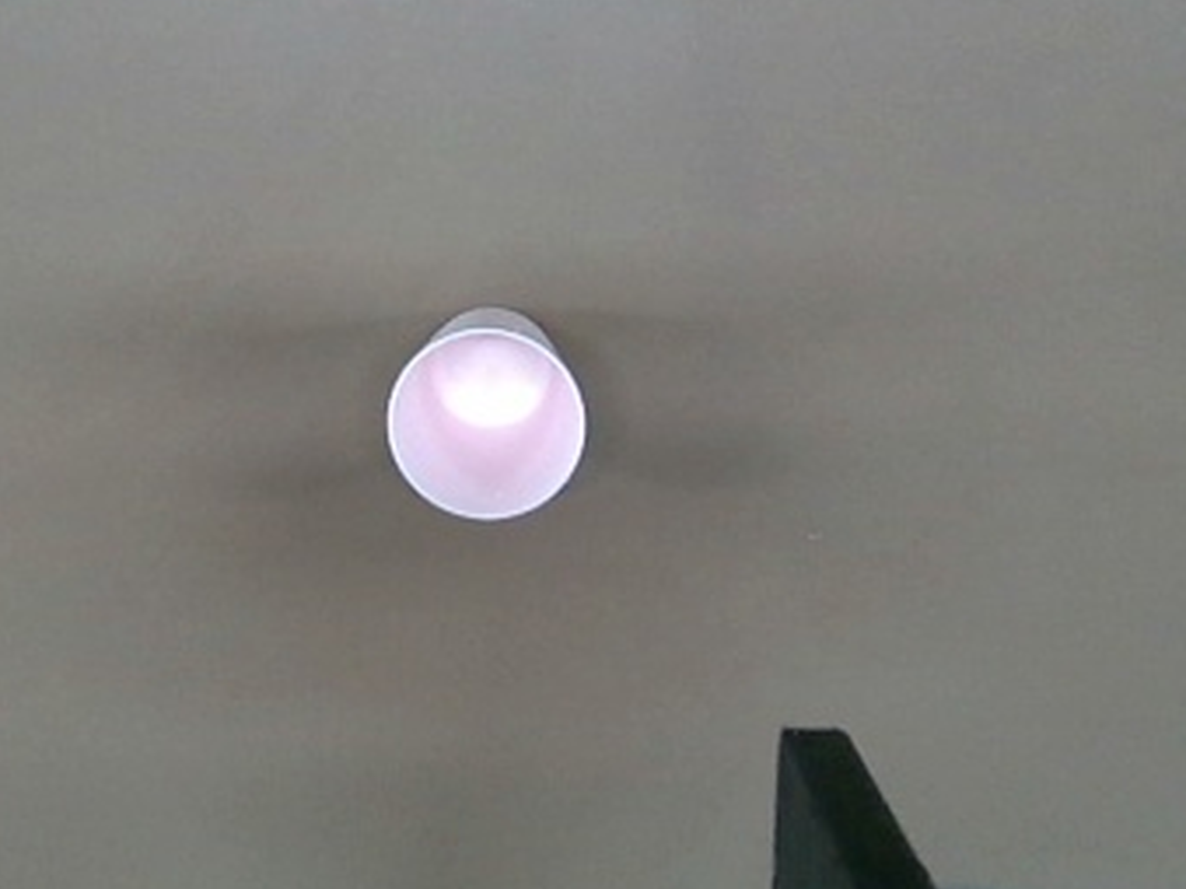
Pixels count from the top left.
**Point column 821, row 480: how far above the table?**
0.0 cm

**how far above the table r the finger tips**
43.2 cm

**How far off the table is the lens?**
58.2 cm

